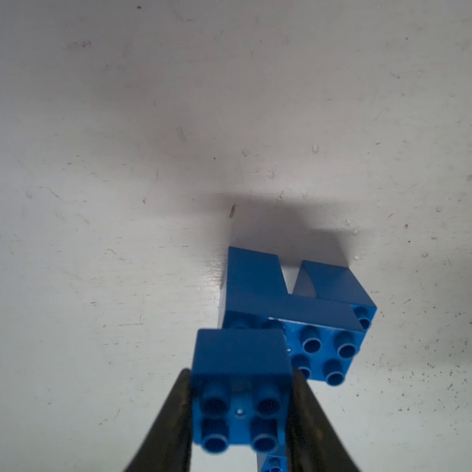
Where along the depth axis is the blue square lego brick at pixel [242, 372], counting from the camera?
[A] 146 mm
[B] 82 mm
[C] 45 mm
B
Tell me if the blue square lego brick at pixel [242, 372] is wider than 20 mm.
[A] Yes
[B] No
A
